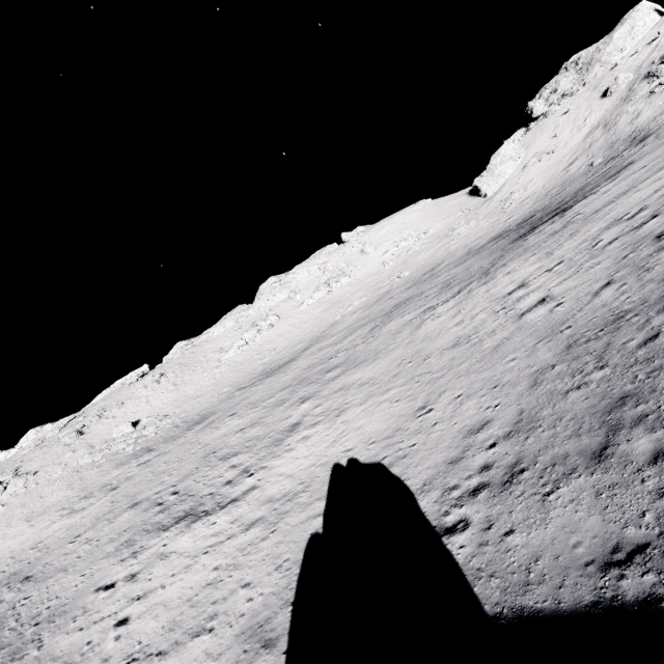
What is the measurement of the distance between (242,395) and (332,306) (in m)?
24.5

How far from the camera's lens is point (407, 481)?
1170 centimetres

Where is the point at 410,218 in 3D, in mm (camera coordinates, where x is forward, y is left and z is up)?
(72750, -17164, 24894)

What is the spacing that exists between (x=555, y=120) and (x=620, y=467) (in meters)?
69.7

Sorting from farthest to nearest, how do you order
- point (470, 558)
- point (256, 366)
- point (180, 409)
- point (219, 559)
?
point (256, 366), point (180, 409), point (219, 559), point (470, 558)

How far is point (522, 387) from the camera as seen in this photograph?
39.2 feet

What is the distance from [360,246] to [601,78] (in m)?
46.5

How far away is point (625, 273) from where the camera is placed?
13.0 metres

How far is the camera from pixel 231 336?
6378 cm

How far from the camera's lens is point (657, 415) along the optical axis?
768 centimetres

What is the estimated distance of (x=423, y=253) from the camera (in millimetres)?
55281

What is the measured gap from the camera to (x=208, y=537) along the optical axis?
15.6 meters

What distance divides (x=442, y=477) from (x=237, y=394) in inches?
1270

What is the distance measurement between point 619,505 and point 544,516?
148 centimetres

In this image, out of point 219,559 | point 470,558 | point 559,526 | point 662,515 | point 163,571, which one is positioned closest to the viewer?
point 662,515

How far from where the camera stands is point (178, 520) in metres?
18.4

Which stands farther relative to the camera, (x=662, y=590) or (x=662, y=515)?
(x=662, y=515)

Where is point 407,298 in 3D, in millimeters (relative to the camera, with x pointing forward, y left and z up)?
(35688, -8085, 3625)

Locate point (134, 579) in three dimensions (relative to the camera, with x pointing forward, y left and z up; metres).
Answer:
(15.35, 9.14, -11.44)

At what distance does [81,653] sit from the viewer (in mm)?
12617

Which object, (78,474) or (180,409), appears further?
(180,409)

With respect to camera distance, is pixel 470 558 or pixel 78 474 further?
pixel 78 474

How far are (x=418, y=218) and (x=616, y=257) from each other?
6033cm
